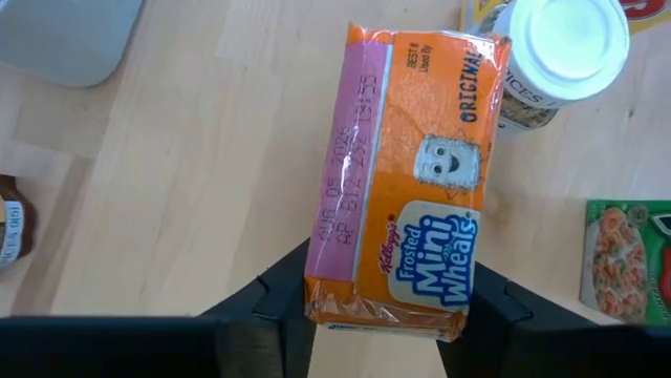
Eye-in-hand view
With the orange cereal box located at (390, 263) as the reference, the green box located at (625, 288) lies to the right in the picture.
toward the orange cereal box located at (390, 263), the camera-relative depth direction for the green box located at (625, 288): closer
